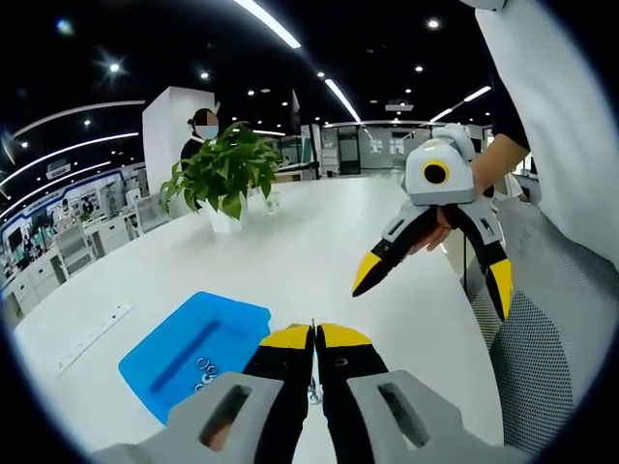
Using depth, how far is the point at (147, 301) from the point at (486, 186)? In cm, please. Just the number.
60.7
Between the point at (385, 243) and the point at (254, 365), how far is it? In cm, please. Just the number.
18.5
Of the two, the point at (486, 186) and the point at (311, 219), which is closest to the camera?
point at (486, 186)
